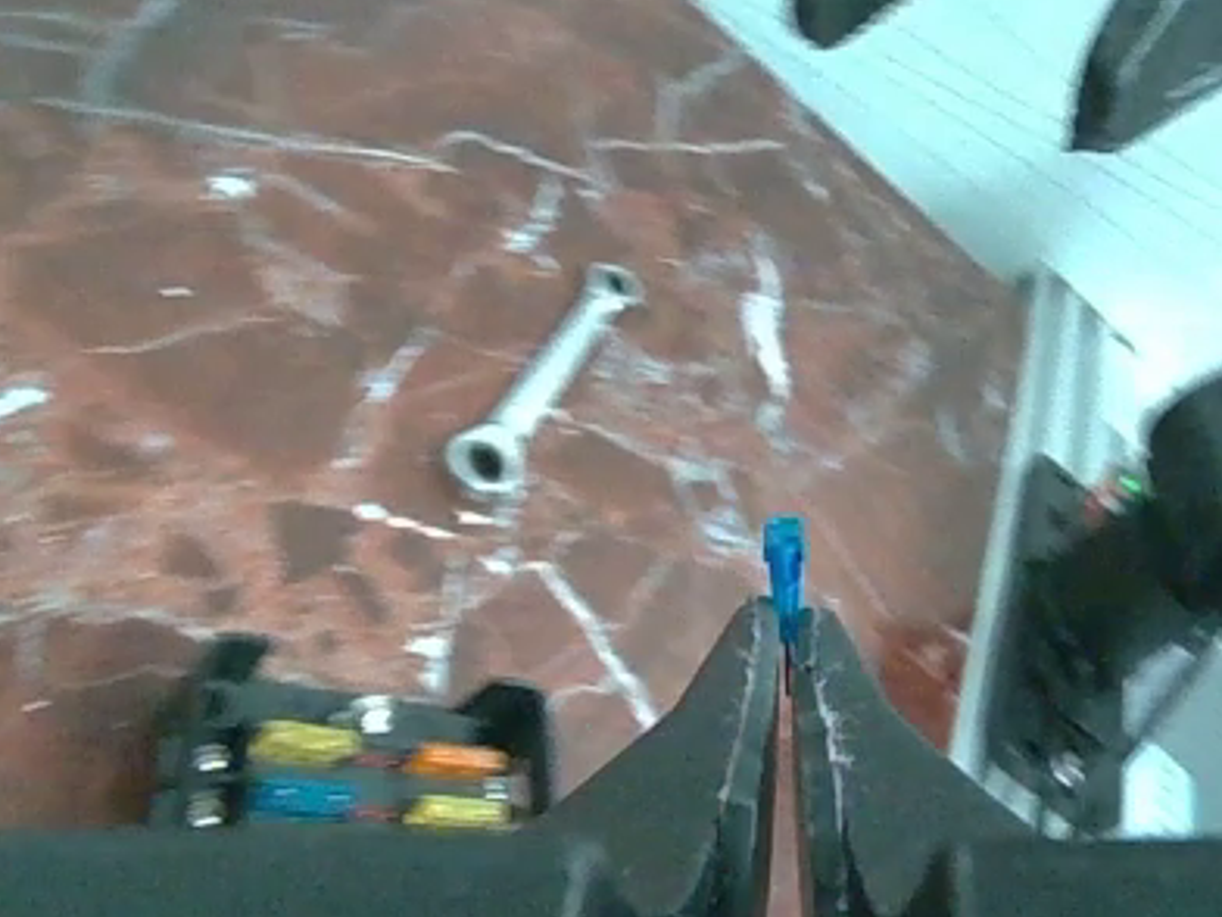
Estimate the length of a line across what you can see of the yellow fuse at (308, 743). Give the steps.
Real size ≈ 2.1 cm
Edges: (254, 743), (360, 743)
Apparent size = 360 − 254 = 106 px
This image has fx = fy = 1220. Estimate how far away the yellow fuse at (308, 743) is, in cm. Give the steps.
Distance = focal length × real size / apparent size = 1220 × 2.1 / 106 = 24.2 cm
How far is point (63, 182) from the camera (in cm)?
33.7
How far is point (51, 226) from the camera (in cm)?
32.8
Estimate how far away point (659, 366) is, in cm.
46.1
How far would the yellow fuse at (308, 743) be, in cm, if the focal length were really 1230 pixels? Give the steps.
Distance = focal length × real size / apparent size = 1230 × 2.1 / 106 = 24.4 cm
